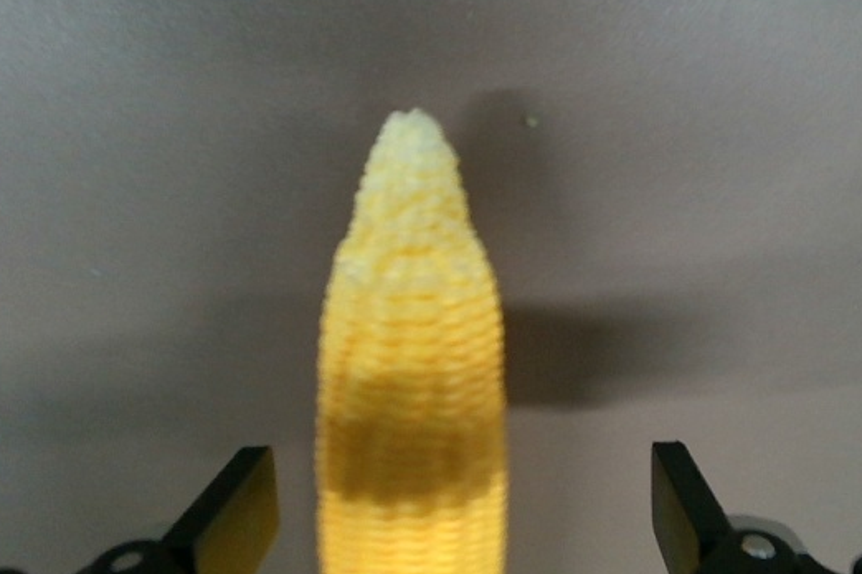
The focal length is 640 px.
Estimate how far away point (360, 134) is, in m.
0.16
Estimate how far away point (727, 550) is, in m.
0.10
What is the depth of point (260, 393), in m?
0.19
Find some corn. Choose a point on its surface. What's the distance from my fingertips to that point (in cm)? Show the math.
Where the fingertips would meet: pixel (465, 451), depth ≈ 16.4 cm
Corn: pixel (410, 404), depth ≈ 13.5 cm
Ahead = object depth - fingertip depth = 13.5 - 16.4 = -2.9 cm
Right of the fingertips ≈ -1.0 cm
Down from the fingertips ≈ -2.0 cm
Straight-line distance = √(ahead² + right² + down²) = √((-2.9)² + (-1.0)² + (-2.0)²) = 3.7 cm
